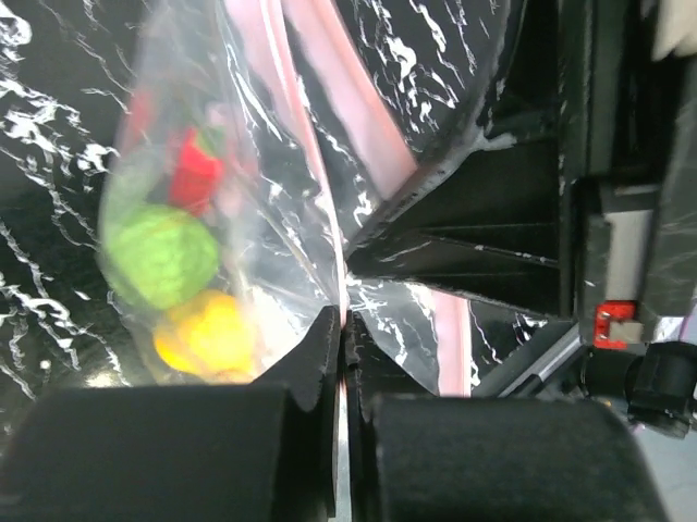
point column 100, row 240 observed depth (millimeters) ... 348
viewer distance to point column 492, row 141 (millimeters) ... 97
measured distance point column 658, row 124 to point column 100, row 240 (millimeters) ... 377
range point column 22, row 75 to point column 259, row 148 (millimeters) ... 191
